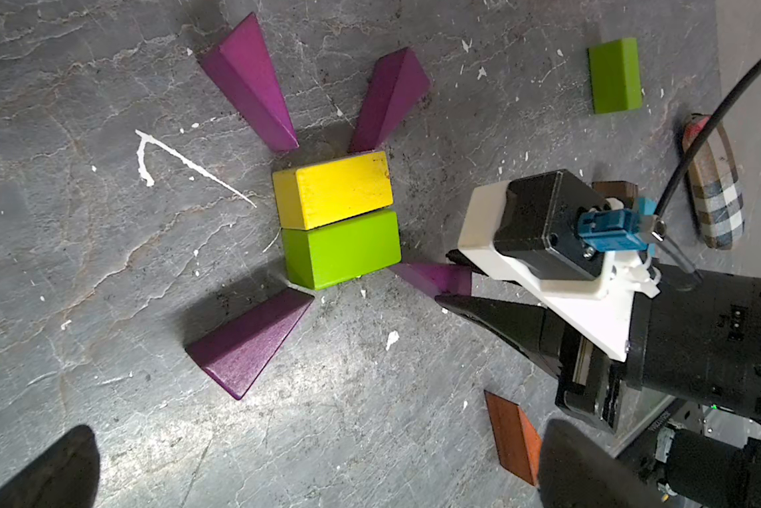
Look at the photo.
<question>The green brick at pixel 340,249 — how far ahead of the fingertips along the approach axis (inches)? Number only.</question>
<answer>5</answer>
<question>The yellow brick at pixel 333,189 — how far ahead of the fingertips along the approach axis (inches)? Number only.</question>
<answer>6</answer>
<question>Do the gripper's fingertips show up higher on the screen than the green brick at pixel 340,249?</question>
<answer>no</answer>
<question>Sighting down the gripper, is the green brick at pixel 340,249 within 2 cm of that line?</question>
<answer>no</answer>
